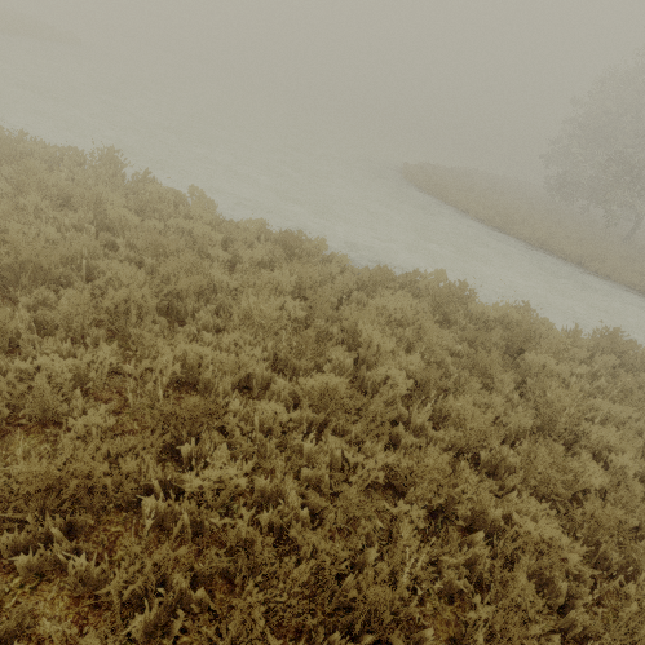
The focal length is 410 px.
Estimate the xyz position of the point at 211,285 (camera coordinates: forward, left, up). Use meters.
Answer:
(6.57, 1.73, 0.59)

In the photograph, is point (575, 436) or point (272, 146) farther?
point (272, 146)

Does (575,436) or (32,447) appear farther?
(575,436)

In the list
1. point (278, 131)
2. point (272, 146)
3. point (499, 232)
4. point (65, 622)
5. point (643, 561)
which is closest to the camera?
point (65, 622)

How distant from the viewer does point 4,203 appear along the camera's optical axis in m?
6.69

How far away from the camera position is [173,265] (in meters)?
6.05

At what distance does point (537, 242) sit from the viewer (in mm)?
18807

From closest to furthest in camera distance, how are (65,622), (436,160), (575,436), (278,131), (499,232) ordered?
(65,622)
(575,436)
(499,232)
(278,131)
(436,160)

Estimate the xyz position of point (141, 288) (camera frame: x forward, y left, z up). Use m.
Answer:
(5.56, 2.38, 0.44)

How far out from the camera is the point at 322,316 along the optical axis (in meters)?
6.47

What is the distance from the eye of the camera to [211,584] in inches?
124

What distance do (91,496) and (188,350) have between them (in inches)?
72.7

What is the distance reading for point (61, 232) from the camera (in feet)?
21.6

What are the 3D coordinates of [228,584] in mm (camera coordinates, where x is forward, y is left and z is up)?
(3174, 723, -2026)

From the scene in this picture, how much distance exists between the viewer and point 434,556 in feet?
11.9

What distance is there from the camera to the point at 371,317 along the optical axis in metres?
6.36

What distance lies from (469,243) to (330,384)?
1333cm

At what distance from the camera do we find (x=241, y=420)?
4.49m

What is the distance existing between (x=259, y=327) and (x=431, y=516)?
3167mm

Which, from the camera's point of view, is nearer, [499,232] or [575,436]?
[575,436]

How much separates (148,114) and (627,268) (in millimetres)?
23436

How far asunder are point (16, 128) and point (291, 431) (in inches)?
506

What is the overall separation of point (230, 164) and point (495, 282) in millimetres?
10803
